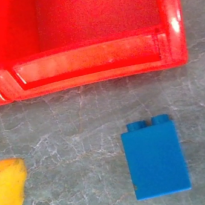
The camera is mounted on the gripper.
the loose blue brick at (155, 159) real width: 32 millimeters
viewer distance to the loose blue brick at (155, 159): 134 millimeters
